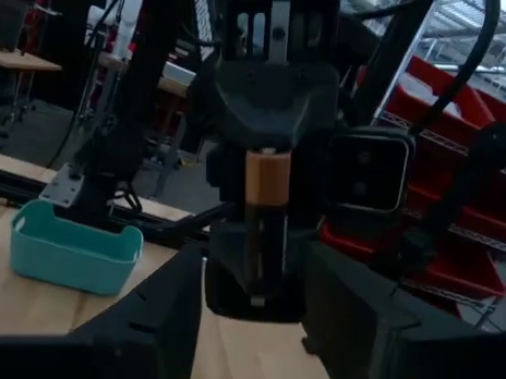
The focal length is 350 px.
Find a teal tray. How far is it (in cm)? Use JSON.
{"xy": [82, 257], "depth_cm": 40.5}
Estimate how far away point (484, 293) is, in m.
1.899
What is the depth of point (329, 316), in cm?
8.4
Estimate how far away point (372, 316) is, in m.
0.065
